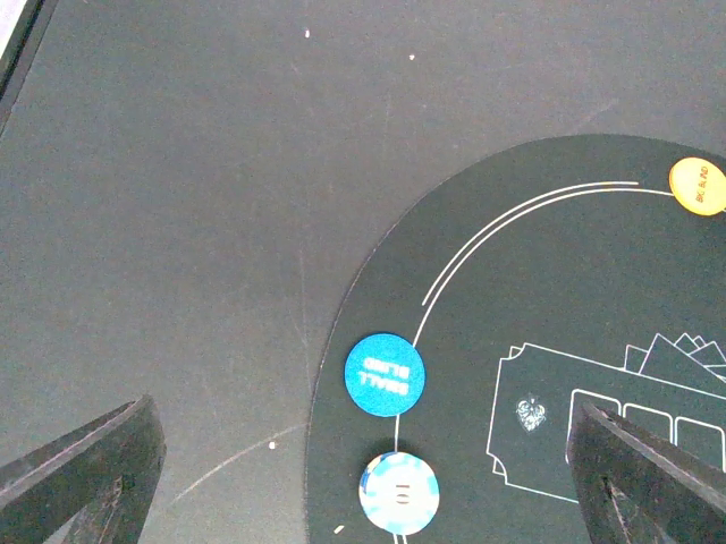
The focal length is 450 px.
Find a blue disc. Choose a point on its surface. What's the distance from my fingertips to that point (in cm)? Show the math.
Where the fingertips would meet: pixel (367, 428), depth ≈ 9.6 cm
Blue disc: pixel (383, 367), depth ≈ 26.6 cm
Ahead = object depth - fingertip depth = 26.6 - 9.6 = 17.0 cm
Right of the fingertips ≈ 1.1 cm
Down from the fingertips ≈ 2.2 cm
Distance = √(ahead² + right² + down²) = √(17.0² + 1.1² + 2.2²) = 17.2 cm
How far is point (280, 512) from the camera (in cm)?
23.9
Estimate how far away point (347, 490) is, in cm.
24.6
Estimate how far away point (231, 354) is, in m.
0.263
